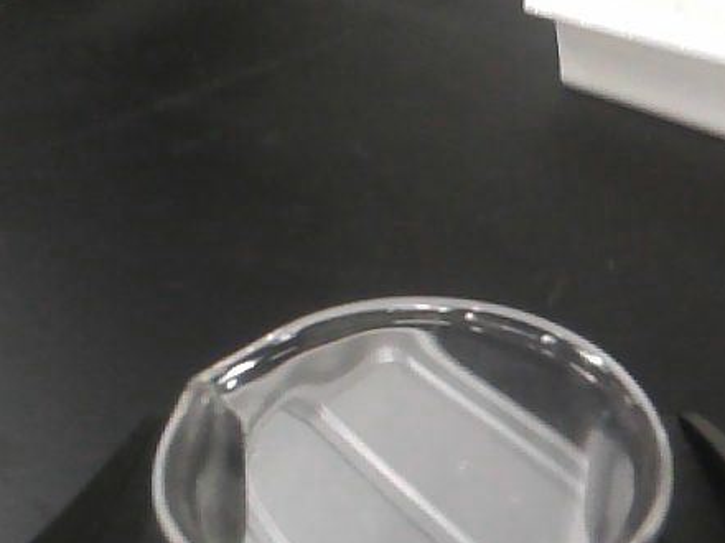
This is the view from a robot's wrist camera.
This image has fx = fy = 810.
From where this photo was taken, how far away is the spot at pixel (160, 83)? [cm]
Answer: 56.7 cm
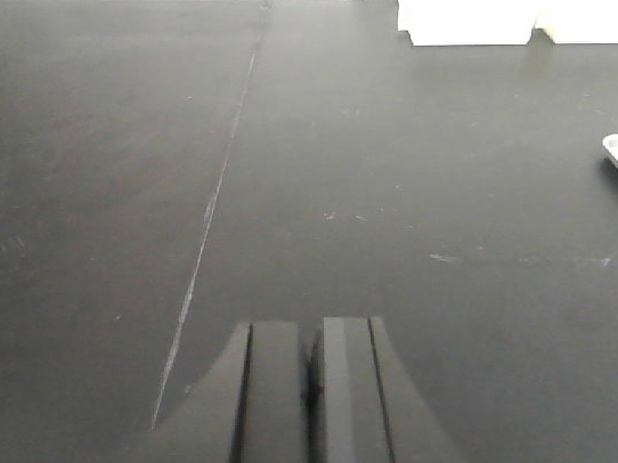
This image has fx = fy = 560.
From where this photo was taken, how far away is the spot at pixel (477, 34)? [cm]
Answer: 61.6 cm
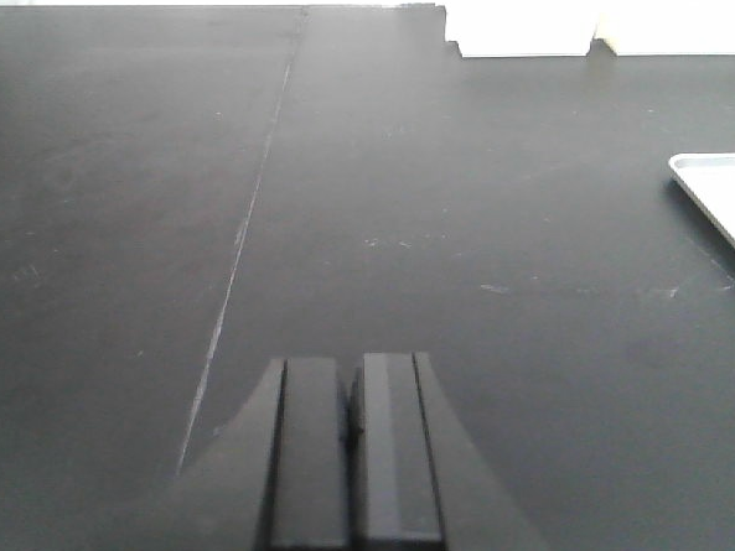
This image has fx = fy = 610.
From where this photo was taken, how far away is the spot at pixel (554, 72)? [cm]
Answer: 58.4 cm
